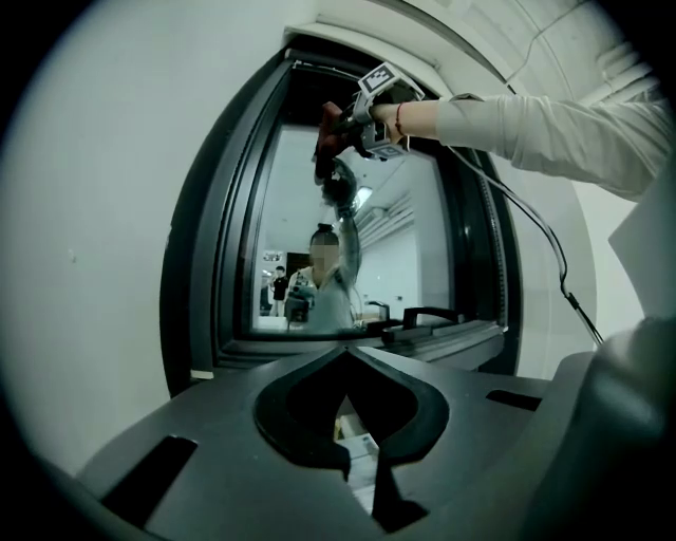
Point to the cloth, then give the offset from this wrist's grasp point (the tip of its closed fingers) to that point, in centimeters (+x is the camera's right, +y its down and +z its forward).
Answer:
[327,131], offset (-3.8, -36.2, 17.9)

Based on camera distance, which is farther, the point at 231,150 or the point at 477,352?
the point at 477,352

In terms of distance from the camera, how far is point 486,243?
399mm

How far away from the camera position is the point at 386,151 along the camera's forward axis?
238mm

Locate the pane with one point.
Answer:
[401,264]

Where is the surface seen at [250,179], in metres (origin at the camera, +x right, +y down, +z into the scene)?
(-0.172, -0.174, 0.256)

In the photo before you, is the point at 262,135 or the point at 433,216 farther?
the point at 433,216

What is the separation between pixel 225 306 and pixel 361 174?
2.505 m

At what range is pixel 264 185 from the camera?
0.359 metres

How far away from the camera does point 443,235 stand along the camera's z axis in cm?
57.8

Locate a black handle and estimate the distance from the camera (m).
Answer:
(429, 310), 0.249 m

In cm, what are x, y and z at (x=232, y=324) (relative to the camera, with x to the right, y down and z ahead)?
(-18.5, 9.4, 23.5)

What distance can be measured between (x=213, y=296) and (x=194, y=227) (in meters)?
0.091

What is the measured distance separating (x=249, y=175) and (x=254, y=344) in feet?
0.972

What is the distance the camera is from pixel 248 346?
0.705 feet

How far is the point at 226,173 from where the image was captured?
0.584 feet

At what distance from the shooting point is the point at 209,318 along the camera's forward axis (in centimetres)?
15.7

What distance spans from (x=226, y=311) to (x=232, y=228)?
128mm

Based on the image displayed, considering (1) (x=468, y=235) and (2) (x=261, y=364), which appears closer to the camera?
(2) (x=261, y=364)

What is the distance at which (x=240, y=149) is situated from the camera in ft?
0.617
